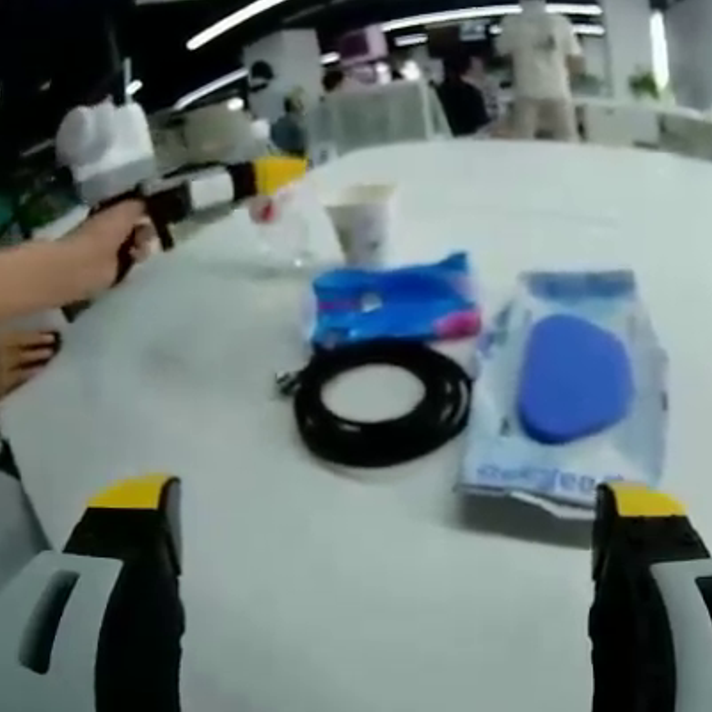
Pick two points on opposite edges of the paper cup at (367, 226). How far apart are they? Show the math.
Actual span ~ 5.4 cm
Endpoints: (332, 226), (389, 226)
Apparent span = 389 - 332 = 57 px
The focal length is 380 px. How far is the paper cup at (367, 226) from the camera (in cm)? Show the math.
Distance from the camera = focal length * actual span / apparent span = 380 * 5.4 / 57 = 36.0 cm
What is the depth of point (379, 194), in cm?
36.2
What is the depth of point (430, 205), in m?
0.537
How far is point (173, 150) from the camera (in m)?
4.728
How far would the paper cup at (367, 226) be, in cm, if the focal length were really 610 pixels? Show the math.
Distance from the camera = focal length * actual span / apparent span = 610 * 5.4 / 57 = 57.8 cm
